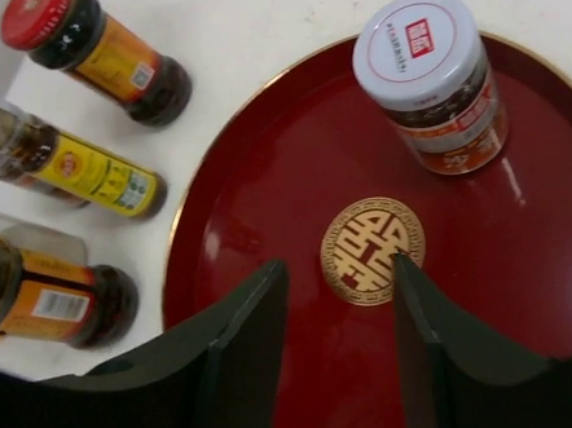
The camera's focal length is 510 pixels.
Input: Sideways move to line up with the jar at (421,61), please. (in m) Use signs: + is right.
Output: +0.036
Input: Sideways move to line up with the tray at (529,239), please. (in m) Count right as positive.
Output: +0.103
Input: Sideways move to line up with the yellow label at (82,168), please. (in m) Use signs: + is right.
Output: -0.188
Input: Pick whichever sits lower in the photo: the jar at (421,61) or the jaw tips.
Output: the jaw tips
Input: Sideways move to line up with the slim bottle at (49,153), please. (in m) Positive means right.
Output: -0.200
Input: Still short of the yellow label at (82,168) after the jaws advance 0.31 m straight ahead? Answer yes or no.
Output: no
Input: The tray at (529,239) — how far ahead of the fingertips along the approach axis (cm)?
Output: 8.4
